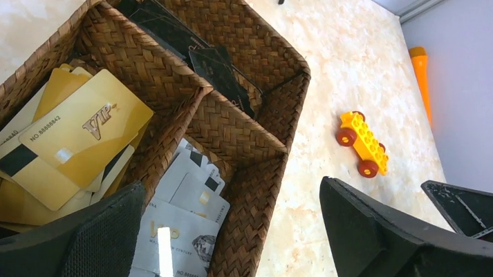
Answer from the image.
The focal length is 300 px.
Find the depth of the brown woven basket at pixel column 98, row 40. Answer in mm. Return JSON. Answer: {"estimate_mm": 219}
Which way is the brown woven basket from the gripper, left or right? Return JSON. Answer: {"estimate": "left"}
